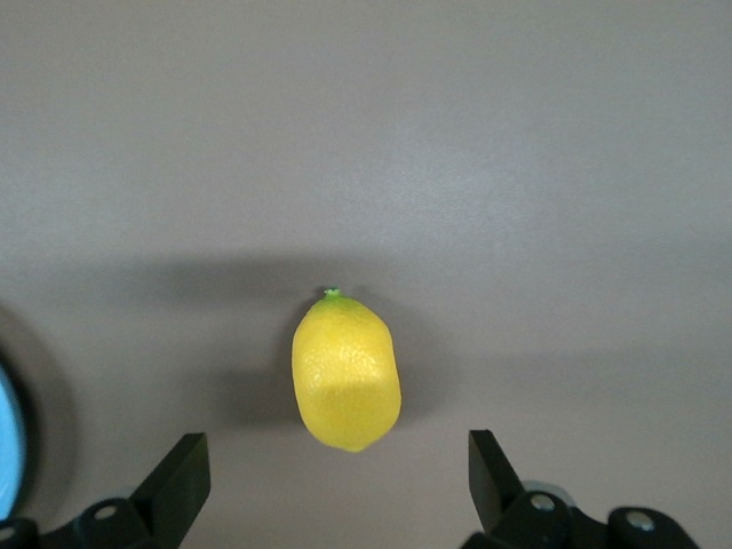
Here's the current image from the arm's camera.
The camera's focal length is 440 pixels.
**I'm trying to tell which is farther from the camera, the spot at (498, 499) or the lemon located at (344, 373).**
lemon located at (344, 373)

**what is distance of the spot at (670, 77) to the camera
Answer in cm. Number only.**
26.9

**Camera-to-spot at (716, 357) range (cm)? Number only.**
28.5

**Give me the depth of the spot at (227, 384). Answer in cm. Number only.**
28.3

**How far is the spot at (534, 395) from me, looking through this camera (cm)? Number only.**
28.6

